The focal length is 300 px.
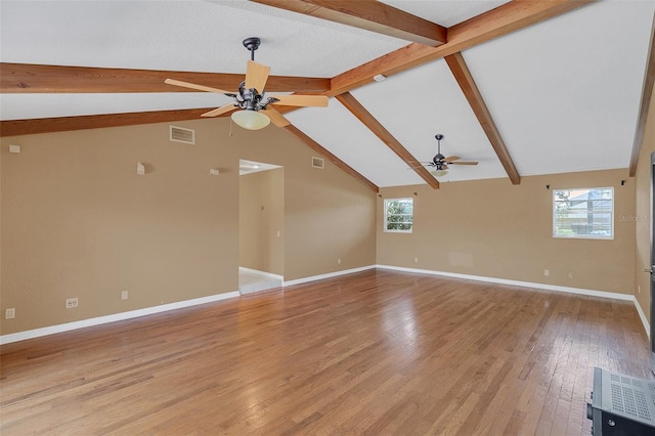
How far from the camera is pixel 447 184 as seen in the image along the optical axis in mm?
7590

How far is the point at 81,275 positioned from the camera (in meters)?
3.98

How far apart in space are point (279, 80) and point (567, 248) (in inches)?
247

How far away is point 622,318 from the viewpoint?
436cm

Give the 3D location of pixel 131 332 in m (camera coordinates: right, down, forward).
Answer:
(-2.50, 1.46, 3.83)

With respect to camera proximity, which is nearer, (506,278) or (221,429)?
(221,429)

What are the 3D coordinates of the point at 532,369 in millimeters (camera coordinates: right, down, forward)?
(1959, 1451, 2865)

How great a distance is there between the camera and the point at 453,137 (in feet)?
18.0

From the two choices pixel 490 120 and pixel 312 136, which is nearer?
pixel 490 120

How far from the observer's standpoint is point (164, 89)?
322 cm

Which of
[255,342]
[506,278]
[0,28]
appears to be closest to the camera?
[0,28]

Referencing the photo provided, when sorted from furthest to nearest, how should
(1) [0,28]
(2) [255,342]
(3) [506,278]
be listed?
(3) [506,278]
(2) [255,342]
(1) [0,28]

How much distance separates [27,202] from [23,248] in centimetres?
55

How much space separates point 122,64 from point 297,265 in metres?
4.82

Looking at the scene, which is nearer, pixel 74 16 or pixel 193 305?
pixel 74 16

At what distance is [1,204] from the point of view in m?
3.45

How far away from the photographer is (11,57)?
2.29 metres

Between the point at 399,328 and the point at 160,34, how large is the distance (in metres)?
3.99

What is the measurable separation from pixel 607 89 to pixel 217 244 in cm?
601

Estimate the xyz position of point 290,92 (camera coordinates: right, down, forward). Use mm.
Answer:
(-554, -1860, 4453)

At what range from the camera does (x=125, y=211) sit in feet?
14.3

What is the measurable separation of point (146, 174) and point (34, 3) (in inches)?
123

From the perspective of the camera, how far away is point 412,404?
233 centimetres
